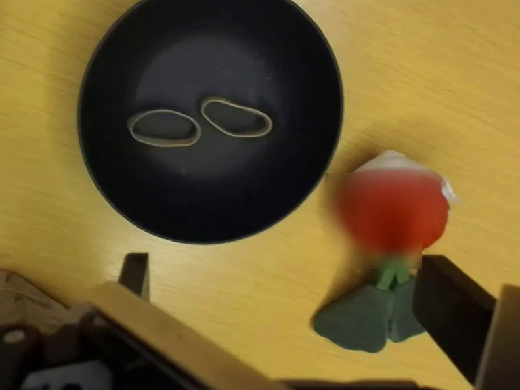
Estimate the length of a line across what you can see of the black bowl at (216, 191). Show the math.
Physical size ≈ 17.0 cm
Edge pixels: (77, 110), (342, 110)
Size in the image = 342 − 77 = 265 px
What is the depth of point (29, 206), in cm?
38.7
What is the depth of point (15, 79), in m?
0.351
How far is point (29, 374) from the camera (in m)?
0.096
